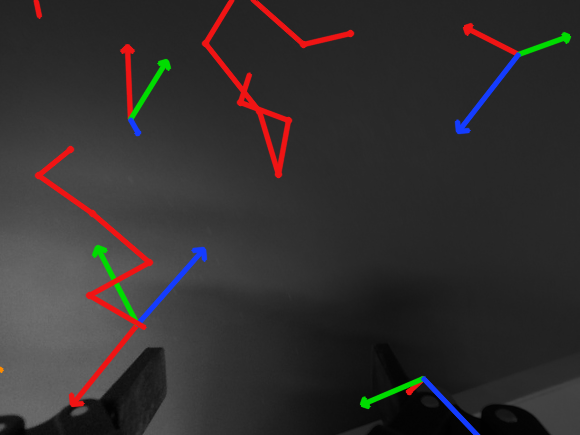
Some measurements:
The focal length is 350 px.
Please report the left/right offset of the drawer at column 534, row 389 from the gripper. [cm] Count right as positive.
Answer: 20.6
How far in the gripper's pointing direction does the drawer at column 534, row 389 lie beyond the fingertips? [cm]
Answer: 11.2
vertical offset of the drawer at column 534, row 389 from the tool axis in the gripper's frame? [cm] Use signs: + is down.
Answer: 8.4
